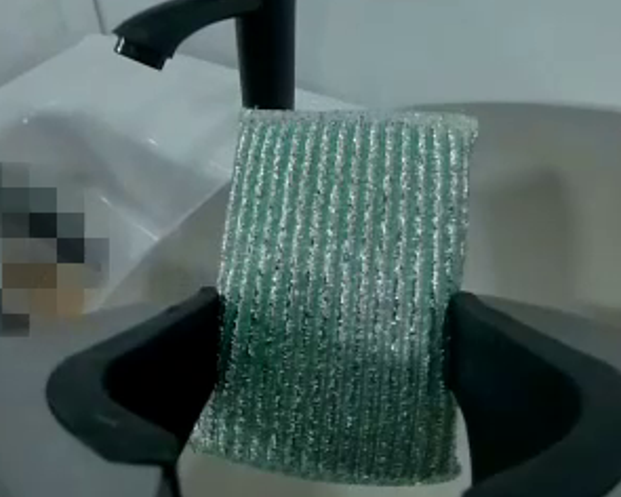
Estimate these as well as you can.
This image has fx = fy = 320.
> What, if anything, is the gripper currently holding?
A green and silver scrubbing pad
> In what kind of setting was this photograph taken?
At a white sink or basin
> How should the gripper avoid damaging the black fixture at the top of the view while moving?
Keep the gripper and anything it carries clear of the faucet to avoid a collision.
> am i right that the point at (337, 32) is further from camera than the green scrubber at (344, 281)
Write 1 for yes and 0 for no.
1
